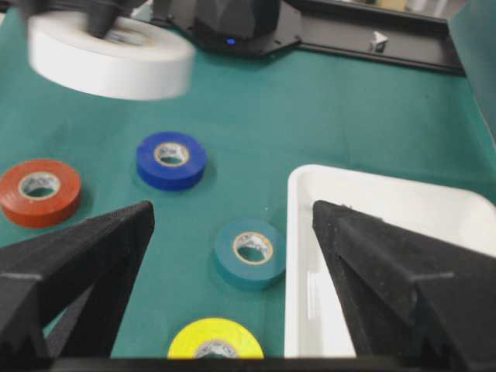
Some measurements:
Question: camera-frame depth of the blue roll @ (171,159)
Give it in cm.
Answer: About 52.9 centimeters.

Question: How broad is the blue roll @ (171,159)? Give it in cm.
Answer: About 7.0 centimeters.

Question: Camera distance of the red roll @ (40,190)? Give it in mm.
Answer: About 473 millimeters.

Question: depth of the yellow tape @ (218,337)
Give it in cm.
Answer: About 38.4 centimeters.

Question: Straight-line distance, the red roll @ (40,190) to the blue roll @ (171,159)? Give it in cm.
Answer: About 13.2 centimeters.

